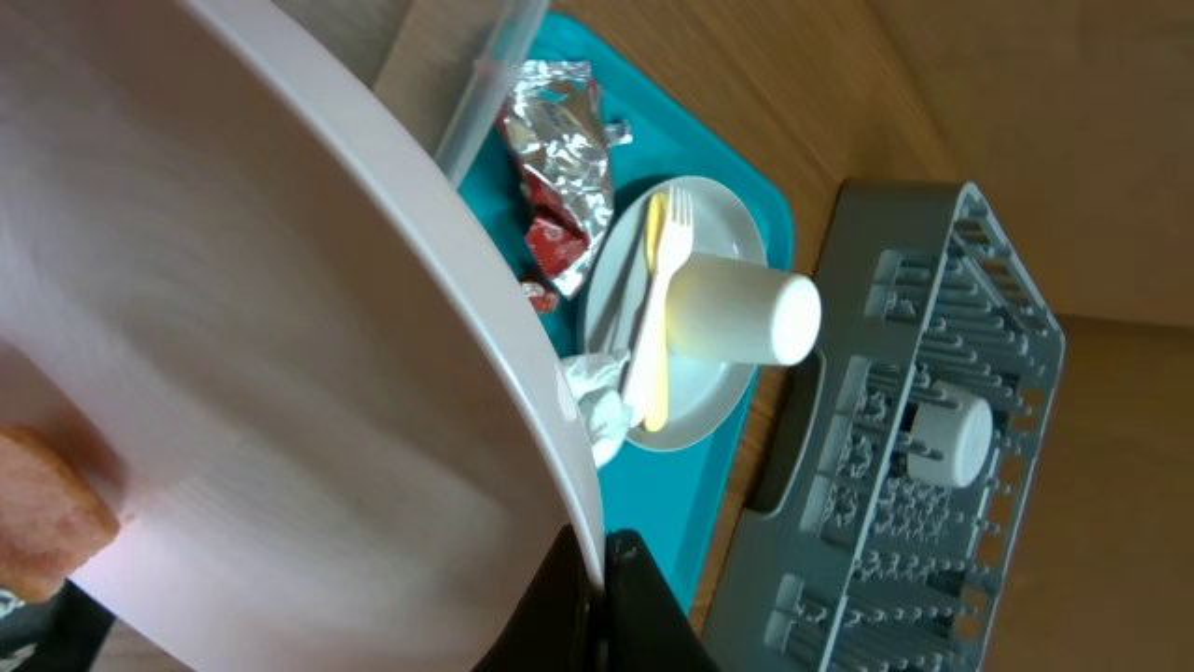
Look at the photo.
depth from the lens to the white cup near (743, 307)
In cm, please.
The depth is 37.2 cm.
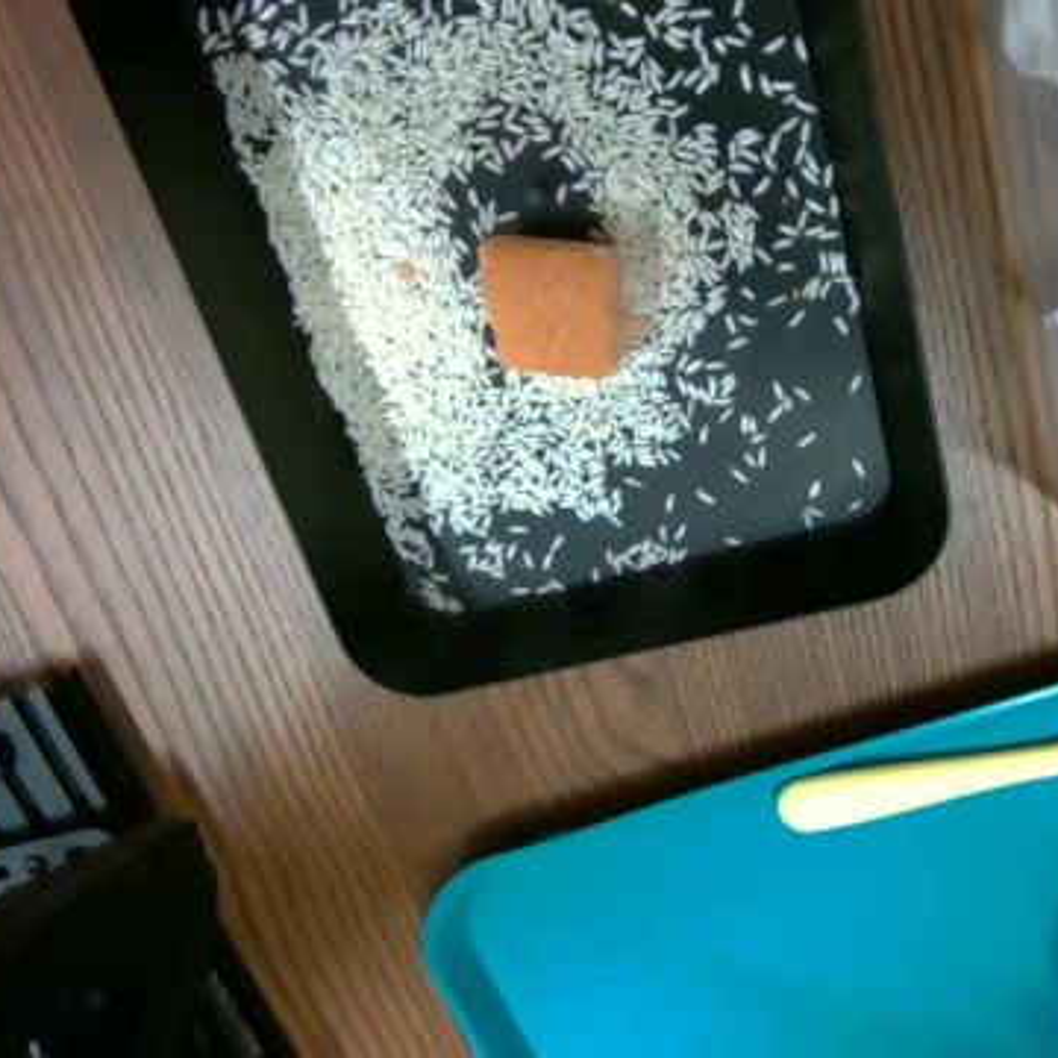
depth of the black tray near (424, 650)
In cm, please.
The depth is 31.5 cm.
